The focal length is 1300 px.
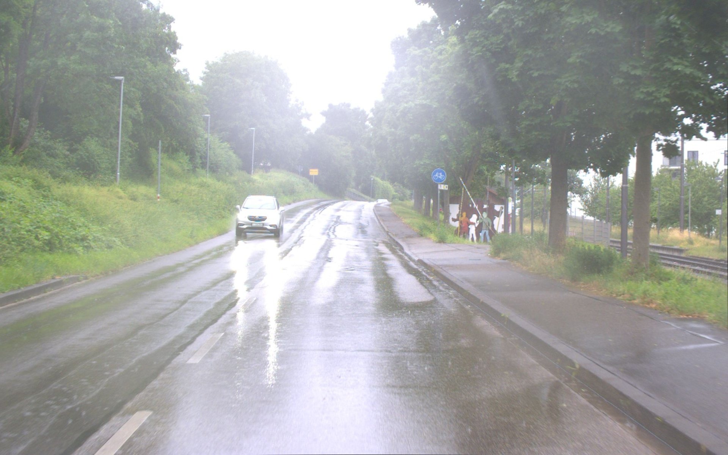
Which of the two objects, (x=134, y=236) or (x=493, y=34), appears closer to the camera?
(x=493, y=34)

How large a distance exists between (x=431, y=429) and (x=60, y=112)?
2485 inches

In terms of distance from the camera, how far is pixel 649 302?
1806 cm

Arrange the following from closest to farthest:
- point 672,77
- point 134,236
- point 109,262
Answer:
point 672,77, point 109,262, point 134,236

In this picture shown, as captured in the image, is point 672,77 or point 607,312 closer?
point 607,312

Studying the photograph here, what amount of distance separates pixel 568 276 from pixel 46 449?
17373 mm

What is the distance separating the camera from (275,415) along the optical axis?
9612 mm

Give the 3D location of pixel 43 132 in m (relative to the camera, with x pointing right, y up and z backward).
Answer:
(-13.97, 3.93, -56.95)

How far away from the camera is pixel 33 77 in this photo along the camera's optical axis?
57.0 metres

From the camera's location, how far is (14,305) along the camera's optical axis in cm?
1888

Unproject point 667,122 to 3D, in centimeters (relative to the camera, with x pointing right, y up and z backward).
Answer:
(494, 161, -2095)

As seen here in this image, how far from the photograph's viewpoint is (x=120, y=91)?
57503mm

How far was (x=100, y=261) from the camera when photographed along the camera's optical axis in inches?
1050

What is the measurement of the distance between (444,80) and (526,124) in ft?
77.3

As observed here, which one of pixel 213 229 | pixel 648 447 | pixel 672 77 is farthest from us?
pixel 213 229

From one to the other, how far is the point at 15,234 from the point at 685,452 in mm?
19242

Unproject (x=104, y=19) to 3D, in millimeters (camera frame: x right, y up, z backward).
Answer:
(-10499, 8232, -52947)

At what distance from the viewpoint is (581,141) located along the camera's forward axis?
108 ft

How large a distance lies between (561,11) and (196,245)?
68.1 ft

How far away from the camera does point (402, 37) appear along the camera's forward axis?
7882 centimetres

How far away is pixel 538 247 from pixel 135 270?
8.94 meters

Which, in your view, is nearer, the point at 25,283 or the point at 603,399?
the point at 603,399

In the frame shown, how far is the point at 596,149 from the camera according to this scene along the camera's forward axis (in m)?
30.8
